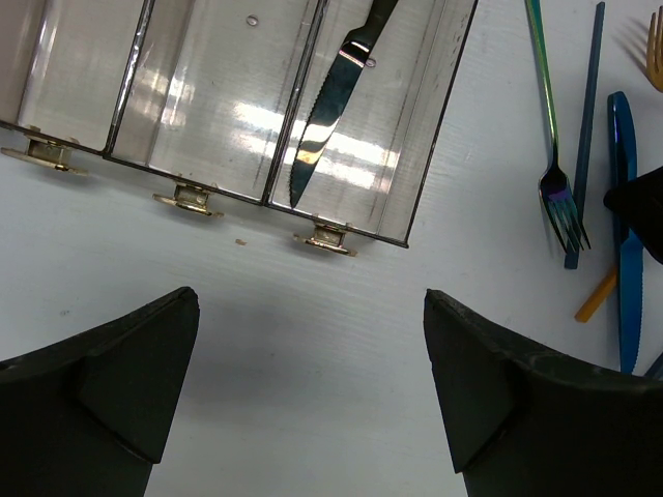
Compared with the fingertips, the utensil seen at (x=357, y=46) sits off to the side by 2.6 centimetres to the right.
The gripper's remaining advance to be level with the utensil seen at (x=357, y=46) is 18.9 centimetres.
